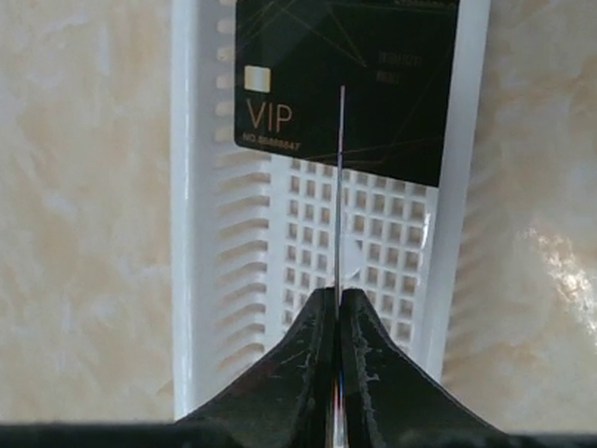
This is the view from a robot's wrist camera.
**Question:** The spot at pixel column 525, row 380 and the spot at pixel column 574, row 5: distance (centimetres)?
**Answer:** 13.0 centimetres

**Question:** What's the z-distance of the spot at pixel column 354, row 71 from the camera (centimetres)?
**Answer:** 20.9 centimetres

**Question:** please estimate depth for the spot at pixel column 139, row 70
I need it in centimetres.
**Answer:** 28.6 centimetres

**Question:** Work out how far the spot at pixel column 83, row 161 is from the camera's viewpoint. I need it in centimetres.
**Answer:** 32.0 centimetres

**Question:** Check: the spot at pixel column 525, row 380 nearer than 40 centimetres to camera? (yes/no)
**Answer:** yes

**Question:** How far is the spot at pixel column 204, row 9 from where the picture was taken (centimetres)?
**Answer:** 21.7 centimetres

